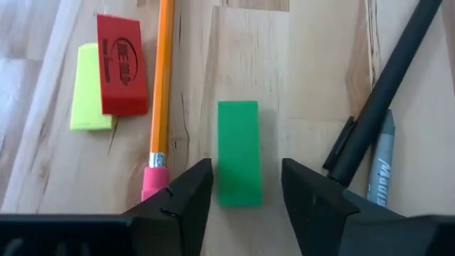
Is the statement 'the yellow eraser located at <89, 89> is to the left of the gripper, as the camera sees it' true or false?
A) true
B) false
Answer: A) true
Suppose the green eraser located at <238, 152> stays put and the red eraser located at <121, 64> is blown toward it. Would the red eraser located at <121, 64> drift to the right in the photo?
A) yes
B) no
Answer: A) yes
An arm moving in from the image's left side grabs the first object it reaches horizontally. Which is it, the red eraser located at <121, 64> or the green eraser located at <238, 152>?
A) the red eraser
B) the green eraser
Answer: A) the red eraser
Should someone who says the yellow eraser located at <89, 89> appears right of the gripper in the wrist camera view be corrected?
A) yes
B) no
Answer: A) yes
